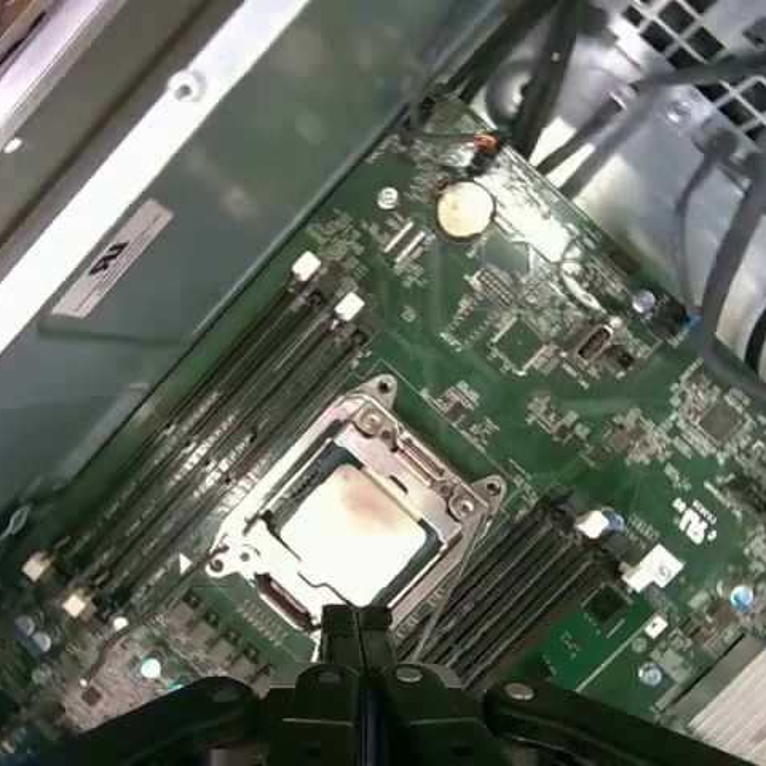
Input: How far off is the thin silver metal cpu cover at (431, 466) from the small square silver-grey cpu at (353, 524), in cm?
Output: It's about 3.6 centimeters.
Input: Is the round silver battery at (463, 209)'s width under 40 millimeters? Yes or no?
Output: Yes.
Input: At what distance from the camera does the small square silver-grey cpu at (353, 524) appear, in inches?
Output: Roughly 9.1 inches.
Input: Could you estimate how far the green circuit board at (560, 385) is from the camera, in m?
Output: 0.234 meters from the camera.
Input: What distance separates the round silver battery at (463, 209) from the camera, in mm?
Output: The depth is 227 millimeters.
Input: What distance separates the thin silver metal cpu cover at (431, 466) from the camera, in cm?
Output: I'd estimate 23.2 centimeters.
